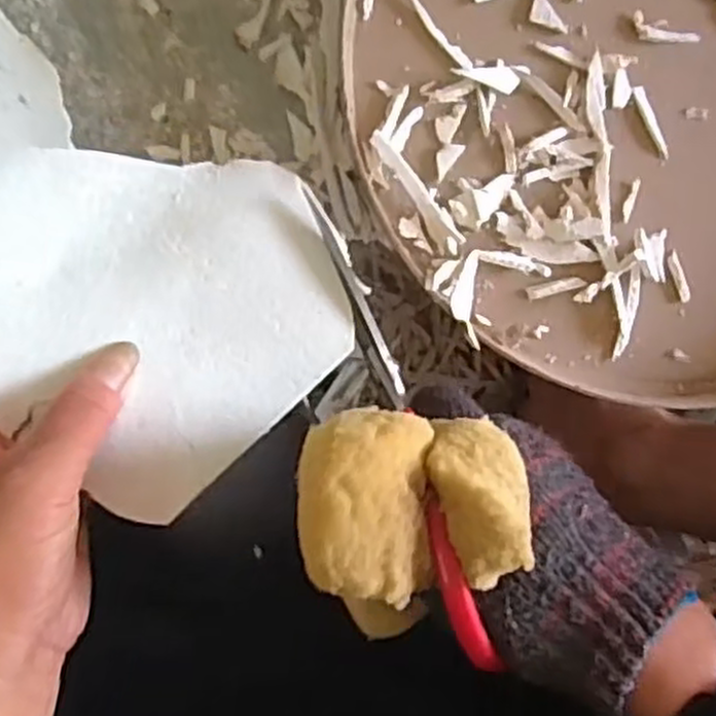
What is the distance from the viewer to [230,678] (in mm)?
418

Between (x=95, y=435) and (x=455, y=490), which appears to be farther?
(x=95, y=435)

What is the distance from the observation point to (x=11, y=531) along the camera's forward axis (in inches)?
11.01

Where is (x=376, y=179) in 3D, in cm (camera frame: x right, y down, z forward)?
(0.9, -8.2, 37.2)

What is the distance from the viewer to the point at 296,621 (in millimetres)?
420

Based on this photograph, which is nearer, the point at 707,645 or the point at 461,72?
the point at 707,645

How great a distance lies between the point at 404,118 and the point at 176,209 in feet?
0.364

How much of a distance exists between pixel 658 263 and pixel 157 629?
0.309 meters

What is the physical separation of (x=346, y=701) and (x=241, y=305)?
19.1cm

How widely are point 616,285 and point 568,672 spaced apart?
0.572ft

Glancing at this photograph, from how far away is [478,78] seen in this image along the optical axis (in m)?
0.364

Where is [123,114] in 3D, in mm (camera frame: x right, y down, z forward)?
(-107, -113, 387)

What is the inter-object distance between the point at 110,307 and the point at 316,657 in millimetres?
194

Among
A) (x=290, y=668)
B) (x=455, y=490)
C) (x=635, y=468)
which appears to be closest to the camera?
(x=455, y=490)

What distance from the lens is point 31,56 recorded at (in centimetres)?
38.6

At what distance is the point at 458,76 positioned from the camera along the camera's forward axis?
364mm

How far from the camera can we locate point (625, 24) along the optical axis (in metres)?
0.364

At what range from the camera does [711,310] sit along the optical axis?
0.379 metres

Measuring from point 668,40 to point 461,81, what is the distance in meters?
0.104

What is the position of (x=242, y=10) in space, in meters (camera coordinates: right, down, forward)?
(-0.054, -0.164, 0.381)

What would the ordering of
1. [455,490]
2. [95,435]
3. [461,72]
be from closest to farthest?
[455,490]
[95,435]
[461,72]

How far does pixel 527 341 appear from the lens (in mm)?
382

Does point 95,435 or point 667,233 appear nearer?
point 95,435
